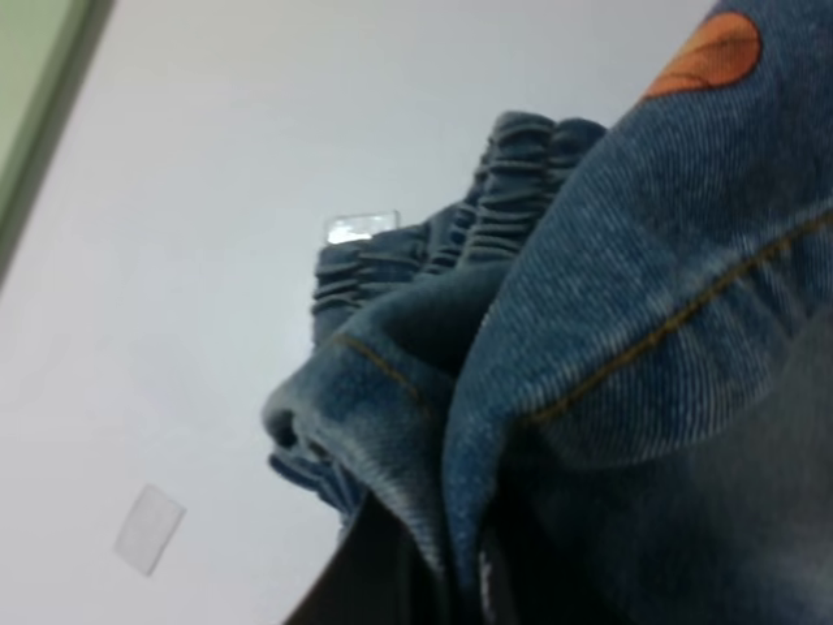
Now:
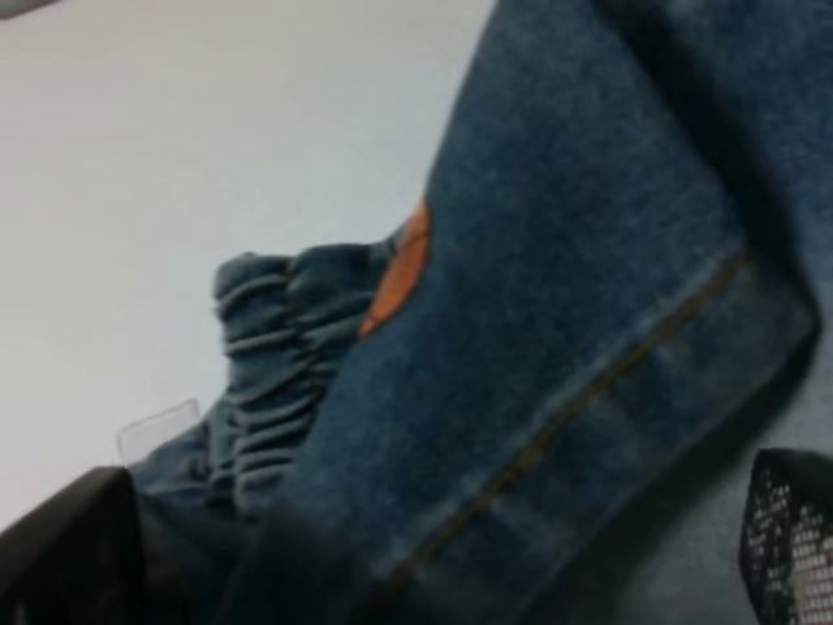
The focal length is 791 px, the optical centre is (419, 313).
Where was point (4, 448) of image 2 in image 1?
[218, 205]
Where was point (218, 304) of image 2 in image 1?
[499, 133]
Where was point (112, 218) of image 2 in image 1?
[362, 60]
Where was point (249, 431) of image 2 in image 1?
[483, 222]
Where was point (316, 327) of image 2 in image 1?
[559, 168]
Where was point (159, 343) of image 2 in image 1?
[378, 161]
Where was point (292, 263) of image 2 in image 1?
[556, 124]
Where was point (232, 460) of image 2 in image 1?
[455, 243]
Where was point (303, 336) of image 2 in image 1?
[548, 171]
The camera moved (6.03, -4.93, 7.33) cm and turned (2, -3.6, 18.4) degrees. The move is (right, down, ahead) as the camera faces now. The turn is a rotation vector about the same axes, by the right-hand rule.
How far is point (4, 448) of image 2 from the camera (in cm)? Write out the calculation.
In image 1: (218, 205)
Lens distortion: small
Corrected for the turn = (218, 205) rotated by (-2, 3.6, -18.4) degrees = (251, 294)
Parallax in x = 251 − 4 = 247 px
Pixels from centre = 251 − 419 = -168 px
Depth = (focal length × move right − pixels from centre × move ahead) / parallax = (791 × 6.03 − (-168) × 7.33) / 247 = (4769.73 − (-1231.44)) / 247 = 6001.17 / 247 = 24.3 cm
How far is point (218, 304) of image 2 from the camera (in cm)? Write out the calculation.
In image 1: (499, 133)
Lens distortion: small
Corrected for the turn = (499, 133) rotated by (-2, 3.6, -18.4) degrees = (491, 137)
Parallax in x = 491 − 218 = 273 px
Pixels from centre = 491 − 419 = 72 px
Depth = (focal length × move right − pixels from centre × move ahead) / parallax = (791 × 6.03 − 72 × 7.33) / 273 = (4769.73 − 527.76) / 273 = 4241.97 / 273 = 15.5 cm
